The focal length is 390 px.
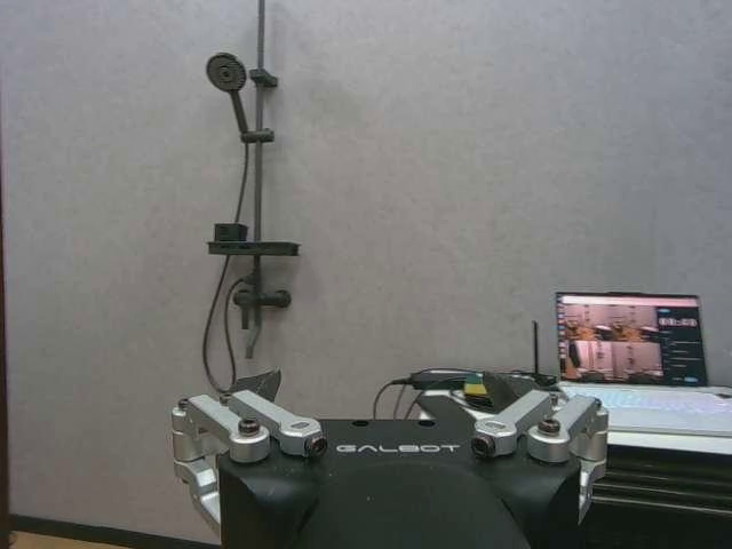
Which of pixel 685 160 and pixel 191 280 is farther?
pixel 191 280

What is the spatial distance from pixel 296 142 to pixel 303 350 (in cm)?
63.0

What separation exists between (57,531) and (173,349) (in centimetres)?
78.9

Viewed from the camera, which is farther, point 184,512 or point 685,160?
point 184,512

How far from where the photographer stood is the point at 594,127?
1040 mm

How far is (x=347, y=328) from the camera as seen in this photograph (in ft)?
3.833

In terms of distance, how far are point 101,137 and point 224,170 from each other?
47.7 centimetres

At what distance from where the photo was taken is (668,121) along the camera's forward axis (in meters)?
1.010

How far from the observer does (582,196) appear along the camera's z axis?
1.046 m

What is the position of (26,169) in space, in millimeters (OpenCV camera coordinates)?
(-1186, -364, 1368)

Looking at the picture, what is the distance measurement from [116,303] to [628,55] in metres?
1.695

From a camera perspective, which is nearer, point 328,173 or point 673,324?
point 673,324

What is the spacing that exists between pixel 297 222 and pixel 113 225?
65.0cm

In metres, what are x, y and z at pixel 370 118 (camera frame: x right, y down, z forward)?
(0.019, -0.452, 1.146)

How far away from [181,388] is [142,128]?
0.861m

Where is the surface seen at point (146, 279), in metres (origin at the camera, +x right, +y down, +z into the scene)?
(-0.712, 0.022, 1.287)

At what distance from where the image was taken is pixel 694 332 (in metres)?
0.887

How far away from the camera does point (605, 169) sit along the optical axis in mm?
1036

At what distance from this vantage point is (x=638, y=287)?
1.025m

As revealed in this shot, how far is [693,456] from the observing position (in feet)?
2.168

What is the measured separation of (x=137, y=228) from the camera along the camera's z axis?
1.290 meters
